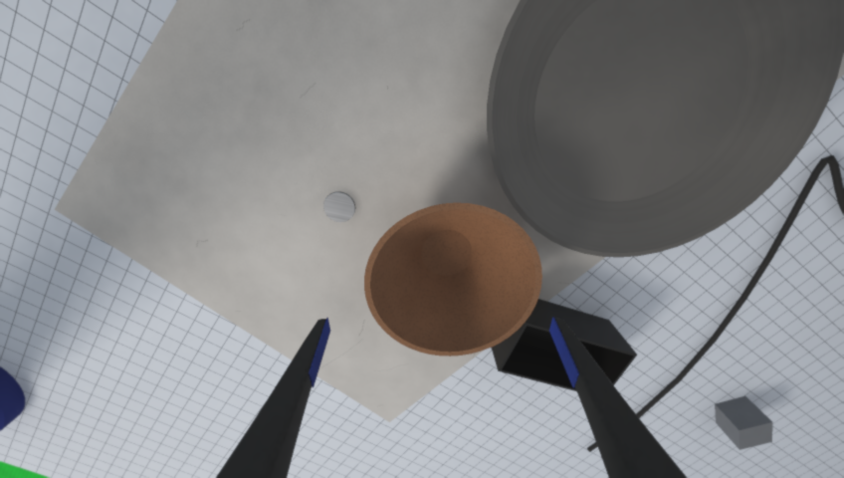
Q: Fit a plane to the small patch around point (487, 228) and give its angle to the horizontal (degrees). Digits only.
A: 54
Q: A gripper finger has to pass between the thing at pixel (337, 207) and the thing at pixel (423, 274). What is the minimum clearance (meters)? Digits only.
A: 0.038
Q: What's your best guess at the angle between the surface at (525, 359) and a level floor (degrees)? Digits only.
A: 90
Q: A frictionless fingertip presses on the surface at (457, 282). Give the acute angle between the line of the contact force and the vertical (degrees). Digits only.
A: 48
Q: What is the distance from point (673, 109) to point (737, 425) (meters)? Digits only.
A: 0.285
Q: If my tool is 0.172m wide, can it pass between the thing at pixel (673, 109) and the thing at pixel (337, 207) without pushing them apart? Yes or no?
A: no
